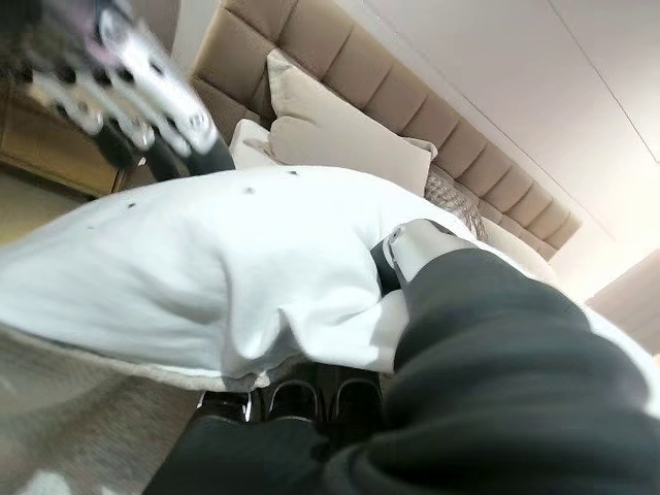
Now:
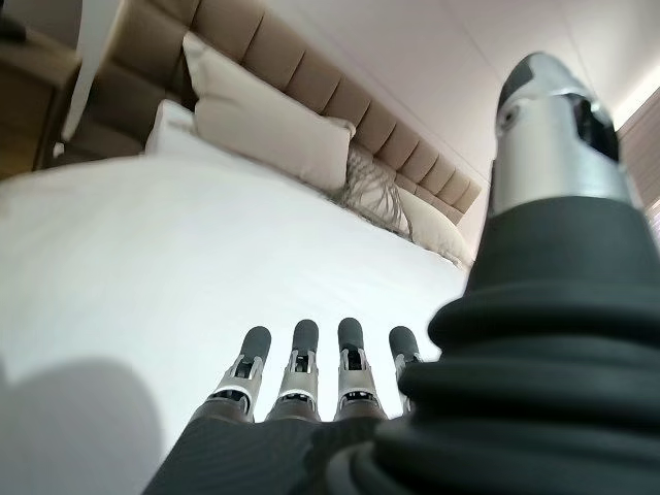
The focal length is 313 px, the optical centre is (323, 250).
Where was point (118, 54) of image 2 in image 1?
[204, 70]
